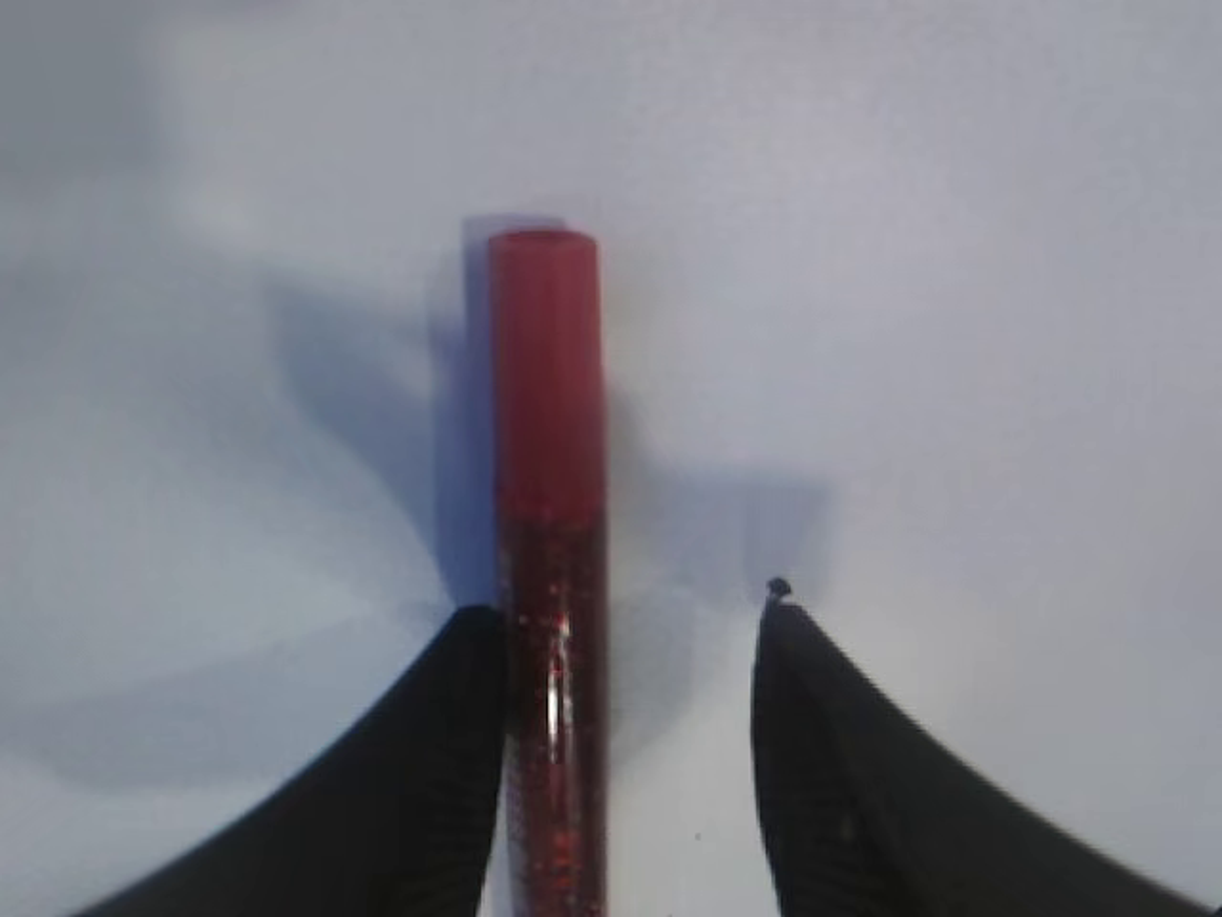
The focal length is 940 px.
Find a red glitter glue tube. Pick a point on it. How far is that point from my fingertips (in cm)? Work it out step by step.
Where the fingertips would meet: at (630, 675), depth ≈ 12.0 cm
Red glitter glue tube: at (545, 268), depth ≈ 10.1 cm
Forward = object depth - fingertip depth = 10.1 - 12.0 = -1.9 cm
Right of the fingertips ≈ -1.0 cm
Down from the fingertips ≈ -4.9 cm
Straight-line distance = √(forward² + right² + down²) = √((-1.9)² + (-1.0)² + (-4.9)²) = 5.3 cm
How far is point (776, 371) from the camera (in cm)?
11.9
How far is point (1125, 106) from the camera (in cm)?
11.3
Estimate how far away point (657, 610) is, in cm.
13.0
